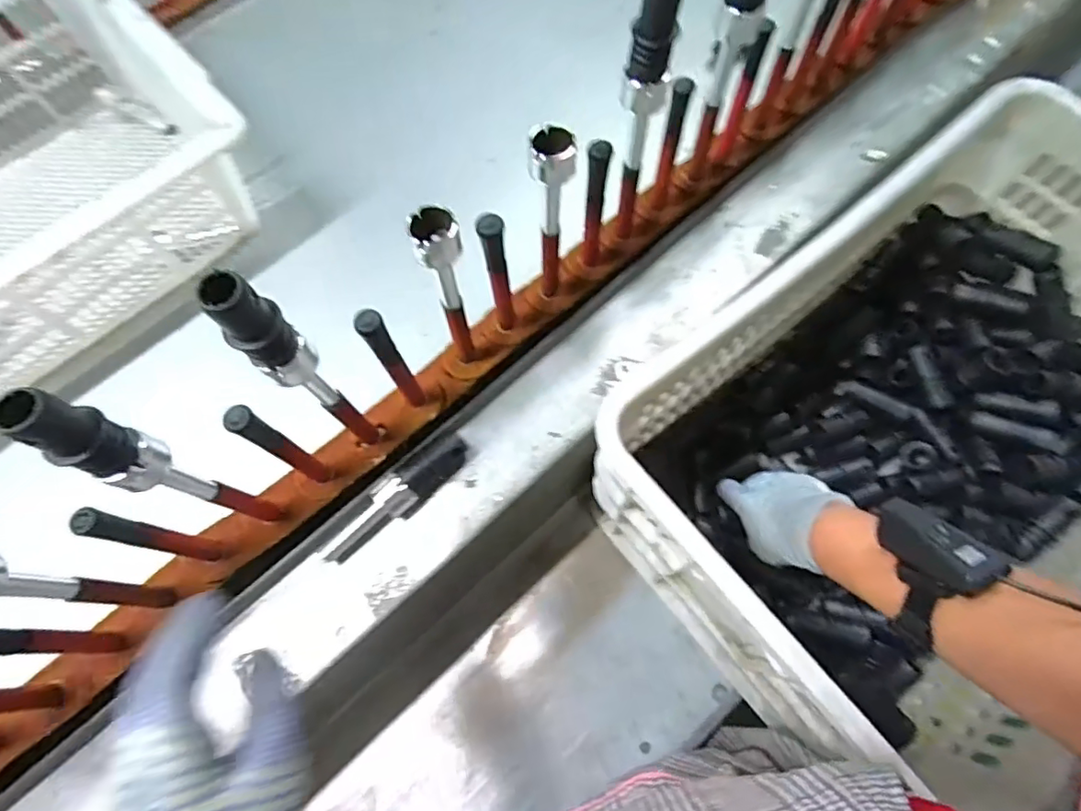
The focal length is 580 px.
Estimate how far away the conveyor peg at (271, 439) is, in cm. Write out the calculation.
Edges: (225, 411), (333, 474)
Real span ≈ 9.4 cm
Apparent span = √((333 − 225)² + (474 − 411)²) = 125 px
Distance = focal length × real span / apparent span = 580 × 9.4 / 125 = 43.6 cm
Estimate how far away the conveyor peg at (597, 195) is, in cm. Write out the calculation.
Edges: (600, 139), (594, 266)
Real span ≈ 11.0 cm
Apparent span = √((600 − 594)² + (266 − 139)²) = 127 px
Distance = focal length × real span / apparent span = 580 × 11.0 / 127 = 50.2 cm
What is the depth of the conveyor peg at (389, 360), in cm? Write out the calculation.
Edges: (360, 310), (423, 405)
Real span ≈ 8.7 cm
Apparent span = √((423 − 360)² + (405 − 310)²) = 114 px
Distance = focal length × real span / apparent span = 580 × 8.7 / 114 = 44.3 cm
